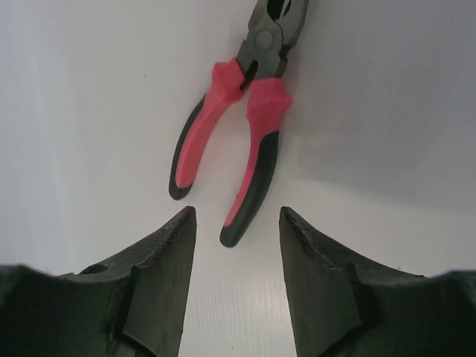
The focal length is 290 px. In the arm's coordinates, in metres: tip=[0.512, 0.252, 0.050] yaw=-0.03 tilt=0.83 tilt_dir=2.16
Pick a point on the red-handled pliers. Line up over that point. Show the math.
Red-handled pliers: at (277, 21)
Where the gripper would land: (256, 199)
Offset right in the picture ≈ 0.010 m
Offset up in the picture ≈ 0.091 m
Picture right, in the arm's axes = (cos(yaw), sin(yaw)) = (cos(-0.03), sin(-0.03)) = (1.000, -0.030)
Picture up, in the arm's axes = (-sin(yaw), cos(yaw)) = (0.030, 1.000)
Move = offset right × picture right + offset up × picture up = 0.010 × (1.000, -0.030) + 0.091 × (0.030, 1.000) = (0.013, 0.091) m
New position = tip + move = (0.512, 0.252) + (0.013, 0.091) = (0.525, 0.343) m
Length of the move = √(0.013² + 0.091²) = 0.092 m
Lined up already (within 0.02 m)? 0.092 ≥ 0.02, so no
